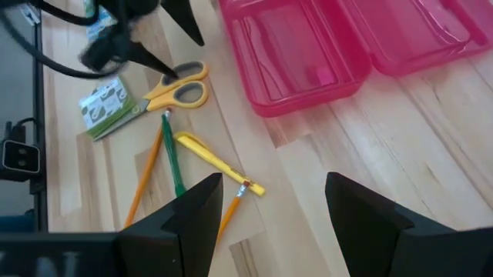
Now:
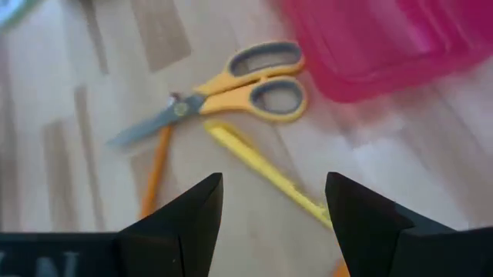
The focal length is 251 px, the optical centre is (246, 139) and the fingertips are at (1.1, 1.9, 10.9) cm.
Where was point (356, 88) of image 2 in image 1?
[279, 108]
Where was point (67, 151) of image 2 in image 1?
[92, 152]
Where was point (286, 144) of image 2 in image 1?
[235, 144]
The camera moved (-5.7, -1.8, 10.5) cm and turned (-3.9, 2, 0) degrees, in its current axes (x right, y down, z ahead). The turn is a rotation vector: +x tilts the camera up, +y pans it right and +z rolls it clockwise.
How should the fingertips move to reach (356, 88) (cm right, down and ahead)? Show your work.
Same point in image 1: (279, 108)
Lens distortion: small
Corrected for the turn = (279, 108) rotated by (3.9, -2, 0) degrees = (270, 91)
Disparity in x = 270 - 356 = -86 px
Pixels from centre = 270 - 246 = 24 px
Depth = (focal length × move right - pixels from centre × move ahead) / disparity = (251 × (-5.7) - 24 × 10.5) / (-86) = (-1430.7 - 252) / (-86) = -1682.7 / (-86) = 19.6 cm
Right of the camera = (x - centre x) × depth / focal length = (356 - 246) × 19.6 / 251 = 8.6 cm
Down from the camera = (y - centre y) × depth / focal length = (88 - 139) × 19.6 / 251 = -4.0 cm
Offset = (right, down, depth) - fingertips = (8.6, -4.0, 19.6) - (1.1, 1.9, 10.9) = (7.5, -5.9, 8.7) cm
If I closed now, would that point be between the fingertips? no
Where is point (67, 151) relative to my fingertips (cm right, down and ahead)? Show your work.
Same point in image 1: (92, 152)
Lens distortion: small
Corrected for the turn = (92, 152) rotated by (3.9, -2, 0) degrees = (80, 135)
Disparity in y = 135 - 151 = -16 px
Pixels from centre = 135 - 139 = -4 px
Depth = (focal length × move down - pixels from centre × move ahead) / disparity = (251 × (-1.8) - (-4) × 10.5) / (-16) = (-451.8 - (-42)) / (-16) = -409.8 / (-16) = 25.6 cm
Right of the camera ≈ -18.5 cm
Down from the camera ≈ 1.3 cm
Offset = (right, down, depth) - fingertips = (-18.5, 1.3, 25.6) - (1.1, 1.9, 10.9) = (-19.6, -0.6, 14.7) cm
If I closed now, would that point be between the fingertips? no
